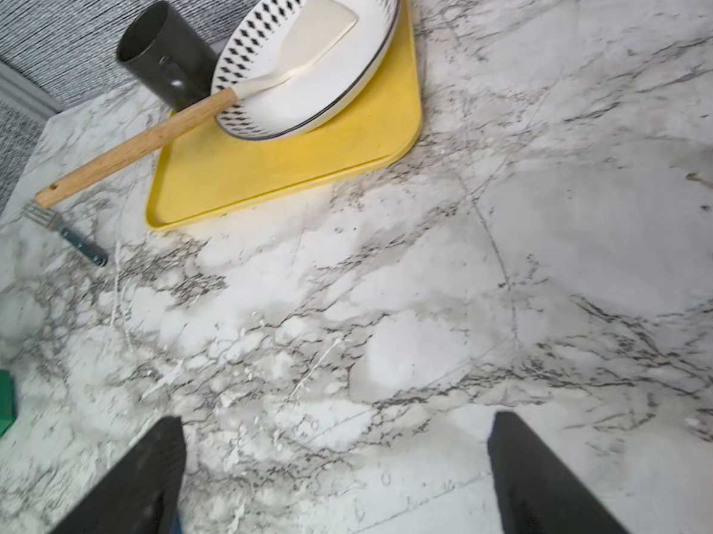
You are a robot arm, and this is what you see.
### Should the gripper go up or down in the onboard camera view so it's aimed squarely at the wooden-handled spatula?
up

### If we only count the gripper's forward direction, how far is the wooden-handled spatula from the fingertips (millimeters)? Digits only.
386

### The gripper needs to line up with the wooden-handled spatula; what side-to-side move does that take (millimeters)?
left by 11

